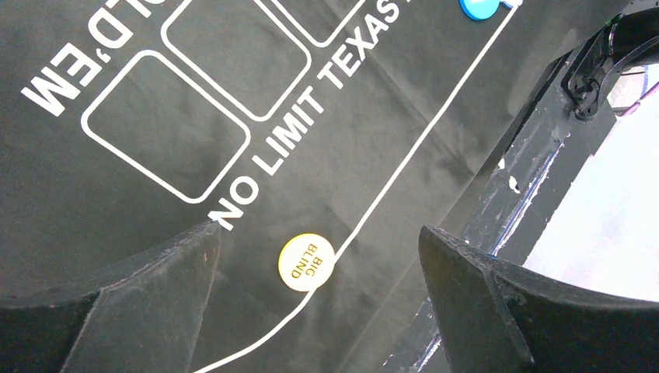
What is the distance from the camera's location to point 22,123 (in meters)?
0.203

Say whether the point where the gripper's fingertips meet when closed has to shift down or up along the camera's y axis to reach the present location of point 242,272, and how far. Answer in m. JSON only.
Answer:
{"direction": "down", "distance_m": 0.049}

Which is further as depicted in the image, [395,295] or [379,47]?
[395,295]

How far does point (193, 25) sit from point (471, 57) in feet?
0.854

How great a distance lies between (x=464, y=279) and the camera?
0.336 feet

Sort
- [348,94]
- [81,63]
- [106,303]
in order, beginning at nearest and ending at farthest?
[106,303] → [81,63] → [348,94]

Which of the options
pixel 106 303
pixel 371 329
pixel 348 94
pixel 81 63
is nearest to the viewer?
pixel 106 303

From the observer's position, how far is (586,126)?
0.422 metres

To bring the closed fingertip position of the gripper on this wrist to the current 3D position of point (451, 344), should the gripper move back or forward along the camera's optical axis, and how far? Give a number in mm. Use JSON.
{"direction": "back", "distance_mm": 38}

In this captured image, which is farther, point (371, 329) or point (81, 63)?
point (371, 329)

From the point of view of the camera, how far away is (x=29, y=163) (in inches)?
8.17

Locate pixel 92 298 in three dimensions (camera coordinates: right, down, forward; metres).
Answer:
(-0.048, 0.022, 0.068)

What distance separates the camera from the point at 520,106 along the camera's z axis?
367 millimetres

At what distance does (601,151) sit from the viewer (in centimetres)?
44.2

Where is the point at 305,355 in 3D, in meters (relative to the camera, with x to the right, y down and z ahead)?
(-0.016, 0.152, 0.306)

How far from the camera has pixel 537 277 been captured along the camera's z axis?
8.7cm

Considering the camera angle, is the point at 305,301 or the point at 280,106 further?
the point at 305,301

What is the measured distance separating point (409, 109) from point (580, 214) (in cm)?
31.2

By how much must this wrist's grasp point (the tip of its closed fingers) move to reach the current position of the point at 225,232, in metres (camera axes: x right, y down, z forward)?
(-0.073, 0.016, 0.112)

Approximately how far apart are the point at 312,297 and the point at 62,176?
0.683 ft

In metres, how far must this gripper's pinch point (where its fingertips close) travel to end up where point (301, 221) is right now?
0.138

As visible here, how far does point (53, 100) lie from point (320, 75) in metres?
0.183

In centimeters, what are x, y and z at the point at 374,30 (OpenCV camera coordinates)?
(4.5, -13.7, 28.8)

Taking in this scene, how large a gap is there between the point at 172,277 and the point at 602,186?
55.6cm

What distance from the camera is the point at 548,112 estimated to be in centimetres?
39.4

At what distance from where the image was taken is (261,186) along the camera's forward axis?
0.877ft

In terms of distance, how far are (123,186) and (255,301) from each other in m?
0.134
